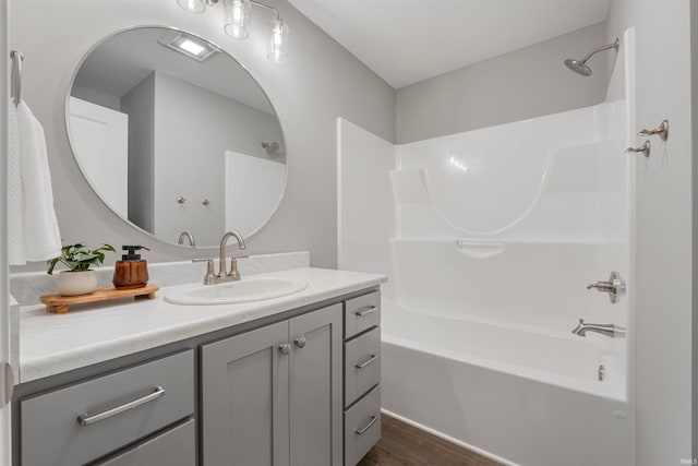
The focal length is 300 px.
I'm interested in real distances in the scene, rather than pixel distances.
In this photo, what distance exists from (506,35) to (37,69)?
99.2 inches

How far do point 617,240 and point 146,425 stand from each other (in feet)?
6.39

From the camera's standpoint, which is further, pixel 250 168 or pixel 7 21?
pixel 250 168

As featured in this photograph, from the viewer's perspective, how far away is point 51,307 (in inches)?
32.2

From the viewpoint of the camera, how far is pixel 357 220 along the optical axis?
7.60 ft

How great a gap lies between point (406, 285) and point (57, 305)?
2298 mm

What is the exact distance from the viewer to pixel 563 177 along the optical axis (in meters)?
2.10

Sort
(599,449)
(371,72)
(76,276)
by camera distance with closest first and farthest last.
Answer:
(76,276)
(599,449)
(371,72)

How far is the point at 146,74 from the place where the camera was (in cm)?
119

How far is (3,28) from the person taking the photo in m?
0.31

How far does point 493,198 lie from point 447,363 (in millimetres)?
1389

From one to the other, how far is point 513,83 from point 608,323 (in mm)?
1791

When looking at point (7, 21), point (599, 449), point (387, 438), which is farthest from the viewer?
point (387, 438)

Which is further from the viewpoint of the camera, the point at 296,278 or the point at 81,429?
the point at 296,278

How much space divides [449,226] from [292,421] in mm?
2001

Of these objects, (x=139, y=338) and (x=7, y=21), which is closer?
(x=7, y=21)

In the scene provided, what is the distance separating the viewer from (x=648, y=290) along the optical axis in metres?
1.02

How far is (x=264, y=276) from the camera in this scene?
1481mm

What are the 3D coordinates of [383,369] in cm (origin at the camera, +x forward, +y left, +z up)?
(180, -21, -82)

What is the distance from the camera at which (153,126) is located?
1.19 meters

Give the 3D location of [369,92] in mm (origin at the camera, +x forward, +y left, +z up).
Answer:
(2496, -168, 1172)

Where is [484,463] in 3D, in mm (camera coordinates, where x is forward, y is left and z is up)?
(1426, -646, -1095)

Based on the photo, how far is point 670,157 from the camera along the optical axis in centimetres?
80
